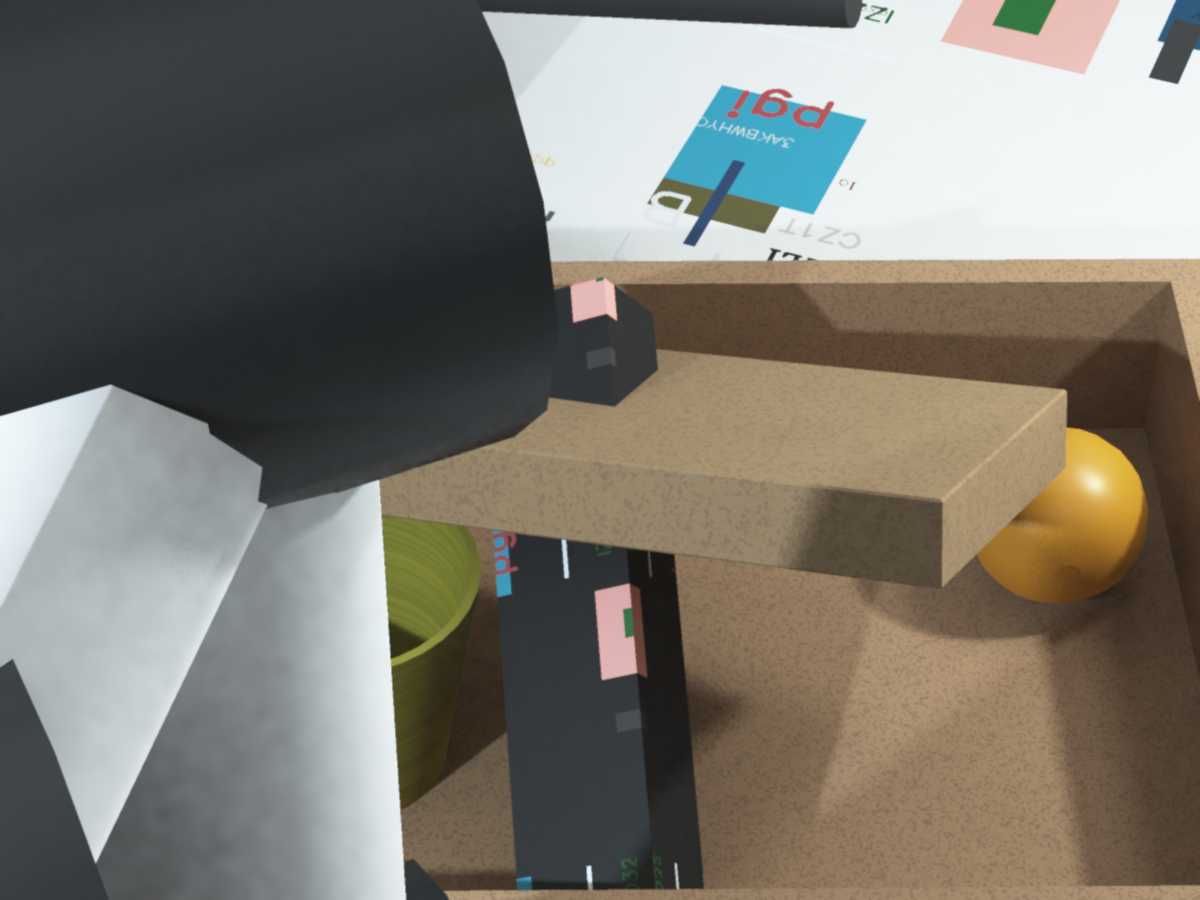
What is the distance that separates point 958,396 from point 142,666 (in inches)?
19.32

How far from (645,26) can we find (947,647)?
0.391 m

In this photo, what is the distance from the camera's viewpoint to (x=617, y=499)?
879 mm

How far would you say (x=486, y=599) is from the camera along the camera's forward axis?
40.87 inches

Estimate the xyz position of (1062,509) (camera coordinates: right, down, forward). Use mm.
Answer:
(157, 20, 995)

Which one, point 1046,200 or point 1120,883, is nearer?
point 1120,883

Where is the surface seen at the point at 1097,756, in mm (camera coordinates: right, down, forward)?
(167, 103, 986)

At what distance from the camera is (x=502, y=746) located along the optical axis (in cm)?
98.8

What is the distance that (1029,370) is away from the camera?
42.68 inches

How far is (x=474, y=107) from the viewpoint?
48.8cm

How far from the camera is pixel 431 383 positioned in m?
0.501

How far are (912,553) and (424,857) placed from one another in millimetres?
211

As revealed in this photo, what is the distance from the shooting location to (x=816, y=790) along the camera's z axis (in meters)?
0.975

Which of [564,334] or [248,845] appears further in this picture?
[564,334]

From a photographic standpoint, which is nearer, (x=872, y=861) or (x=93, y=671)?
(x=93, y=671)

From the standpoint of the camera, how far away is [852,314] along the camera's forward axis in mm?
1064

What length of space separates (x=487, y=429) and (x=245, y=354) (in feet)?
0.186
